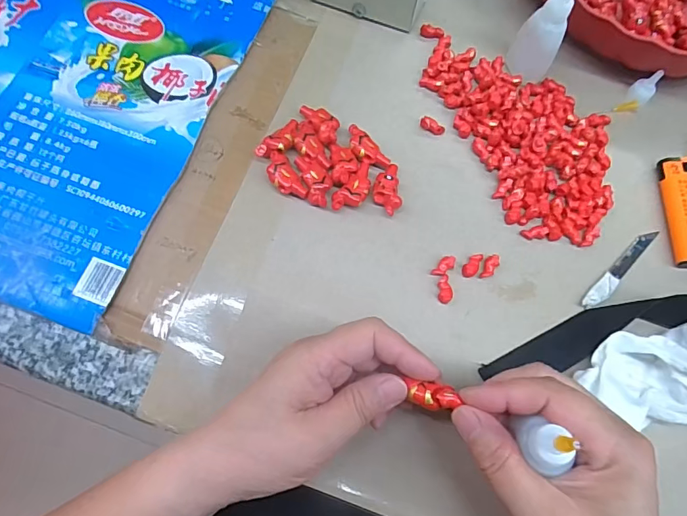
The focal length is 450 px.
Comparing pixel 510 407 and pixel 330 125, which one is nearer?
pixel 510 407

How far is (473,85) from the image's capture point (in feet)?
1.13

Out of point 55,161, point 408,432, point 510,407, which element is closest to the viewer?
point 510,407

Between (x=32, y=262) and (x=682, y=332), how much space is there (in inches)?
15.92

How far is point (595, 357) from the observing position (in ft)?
0.88

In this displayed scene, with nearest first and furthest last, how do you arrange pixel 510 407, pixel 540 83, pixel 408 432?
pixel 510 407
pixel 408 432
pixel 540 83

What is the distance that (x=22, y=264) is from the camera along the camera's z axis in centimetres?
28.3

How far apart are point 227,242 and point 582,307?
0.24 m

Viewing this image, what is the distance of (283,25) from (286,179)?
0.476ft

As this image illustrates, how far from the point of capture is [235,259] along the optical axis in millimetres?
296

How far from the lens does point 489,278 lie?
29.9cm

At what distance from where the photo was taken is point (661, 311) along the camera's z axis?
0.948 ft

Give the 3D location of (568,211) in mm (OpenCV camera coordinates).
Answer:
(155, -32, 311)

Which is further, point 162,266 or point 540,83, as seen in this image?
point 540,83

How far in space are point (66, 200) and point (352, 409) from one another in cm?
23.4

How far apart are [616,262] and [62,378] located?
0.36m

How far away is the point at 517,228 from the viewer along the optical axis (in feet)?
1.02

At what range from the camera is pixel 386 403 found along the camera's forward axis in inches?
8.89

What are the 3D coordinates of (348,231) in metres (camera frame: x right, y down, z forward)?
(0.004, -0.018, 0.306)

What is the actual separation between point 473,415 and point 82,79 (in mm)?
344

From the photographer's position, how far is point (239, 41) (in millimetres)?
348

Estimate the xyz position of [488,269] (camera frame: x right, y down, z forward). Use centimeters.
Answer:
(9.5, 0.8, 29.8)
